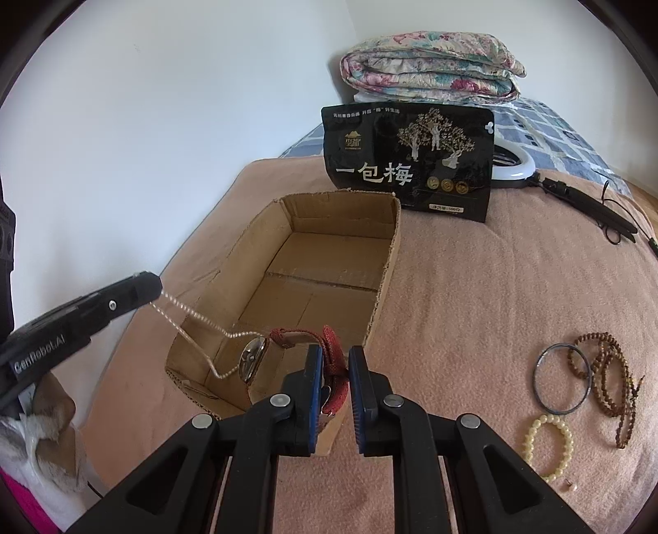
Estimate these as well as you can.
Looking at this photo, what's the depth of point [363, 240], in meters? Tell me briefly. The distance from the camera to point [363, 240] is 0.310 meters.
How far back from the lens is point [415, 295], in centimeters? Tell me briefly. Point [415, 295] lies at roughly 24.8 centimeters from the camera.
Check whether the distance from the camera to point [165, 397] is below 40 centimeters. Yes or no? Yes
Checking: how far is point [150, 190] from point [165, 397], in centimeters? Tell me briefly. A string stretched from point [150, 190] to point [165, 397] would measure 36.2 centimeters.
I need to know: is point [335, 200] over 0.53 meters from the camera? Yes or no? No
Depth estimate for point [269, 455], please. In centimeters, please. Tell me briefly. Looking through the camera, point [269, 455] is about 5.5 centimeters away.
